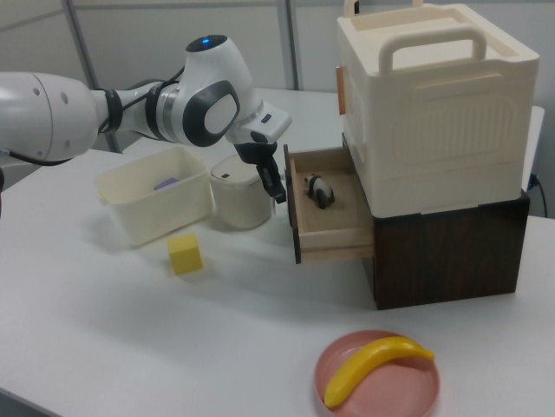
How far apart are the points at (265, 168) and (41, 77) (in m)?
0.44
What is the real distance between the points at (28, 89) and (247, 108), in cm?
36.4
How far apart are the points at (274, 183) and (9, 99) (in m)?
0.48
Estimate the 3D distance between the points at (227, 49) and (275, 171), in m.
0.26
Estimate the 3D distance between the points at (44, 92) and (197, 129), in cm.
23.8
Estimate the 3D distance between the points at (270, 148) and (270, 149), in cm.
0.2
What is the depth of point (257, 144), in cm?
92.6
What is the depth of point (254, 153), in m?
0.94
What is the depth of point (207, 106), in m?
0.79
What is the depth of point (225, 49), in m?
0.81
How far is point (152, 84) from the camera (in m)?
0.85
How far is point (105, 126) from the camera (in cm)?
79.5
